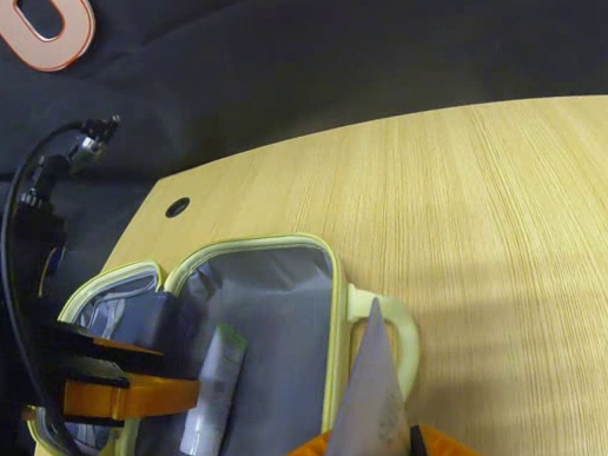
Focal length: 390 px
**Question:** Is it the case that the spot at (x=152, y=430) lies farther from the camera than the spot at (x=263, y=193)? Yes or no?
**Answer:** no

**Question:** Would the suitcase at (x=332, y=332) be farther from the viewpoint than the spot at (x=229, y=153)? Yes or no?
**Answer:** no

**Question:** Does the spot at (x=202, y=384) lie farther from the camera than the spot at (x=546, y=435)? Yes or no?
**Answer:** yes

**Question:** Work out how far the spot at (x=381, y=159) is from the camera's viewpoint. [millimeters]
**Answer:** Along the camera's viewing axis, the spot at (x=381, y=159) is 563 mm out.

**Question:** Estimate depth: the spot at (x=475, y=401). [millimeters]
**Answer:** The range from the camera to the spot at (x=475, y=401) is 264 mm.

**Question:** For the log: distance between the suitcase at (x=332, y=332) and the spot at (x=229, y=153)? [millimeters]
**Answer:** Measured point to point, the suitcase at (x=332, y=332) and the spot at (x=229, y=153) are 566 mm apart.

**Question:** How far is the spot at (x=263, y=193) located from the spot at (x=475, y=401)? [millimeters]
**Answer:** The actual distance between the spot at (x=263, y=193) and the spot at (x=475, y=401) is close to 474 mm.

